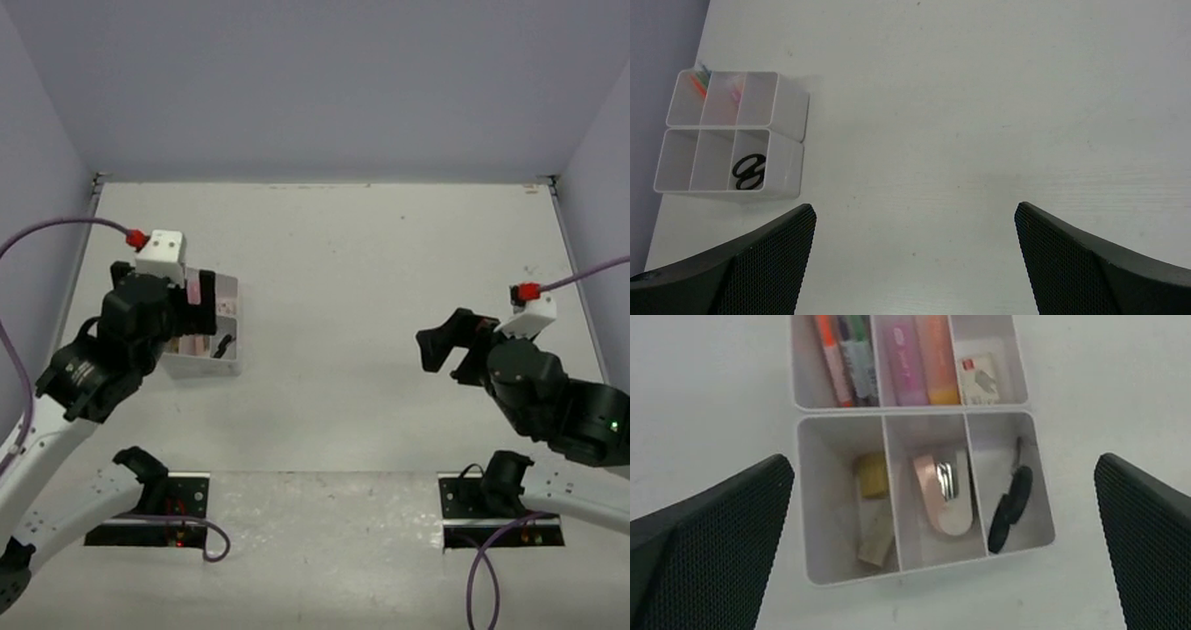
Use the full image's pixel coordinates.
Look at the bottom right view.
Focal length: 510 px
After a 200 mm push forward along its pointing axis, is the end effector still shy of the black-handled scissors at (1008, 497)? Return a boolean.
False
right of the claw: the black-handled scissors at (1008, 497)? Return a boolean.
True
